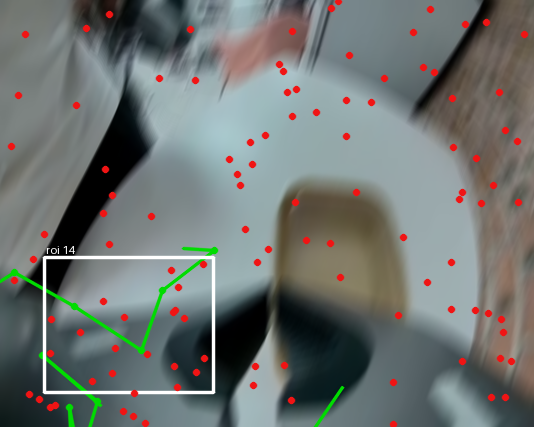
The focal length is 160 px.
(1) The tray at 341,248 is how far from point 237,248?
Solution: 112mm
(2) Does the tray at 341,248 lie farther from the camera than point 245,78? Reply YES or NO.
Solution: NO
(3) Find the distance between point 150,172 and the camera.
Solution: 196mm
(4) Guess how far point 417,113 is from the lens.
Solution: 528mm
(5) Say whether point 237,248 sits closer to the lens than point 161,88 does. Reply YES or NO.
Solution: YES
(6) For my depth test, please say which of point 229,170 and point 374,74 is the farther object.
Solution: point 374,74
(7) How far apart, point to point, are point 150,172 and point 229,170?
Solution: 111mm
